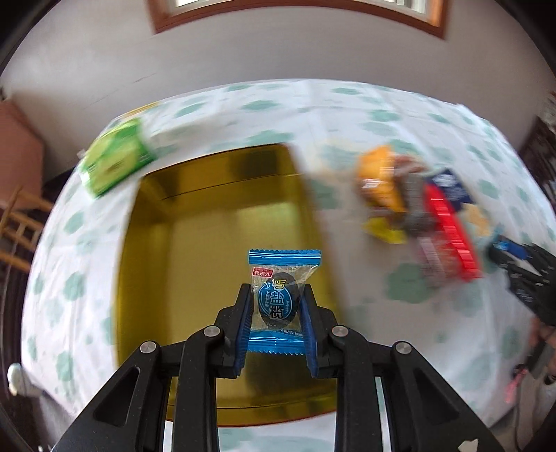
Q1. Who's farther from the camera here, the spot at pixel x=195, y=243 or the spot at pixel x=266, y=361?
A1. spot at pixel x=195, y=243

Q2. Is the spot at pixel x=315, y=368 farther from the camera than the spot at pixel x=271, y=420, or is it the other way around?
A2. spot at pixel x=271, y=420

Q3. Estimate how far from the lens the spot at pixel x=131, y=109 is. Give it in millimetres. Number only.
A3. 940

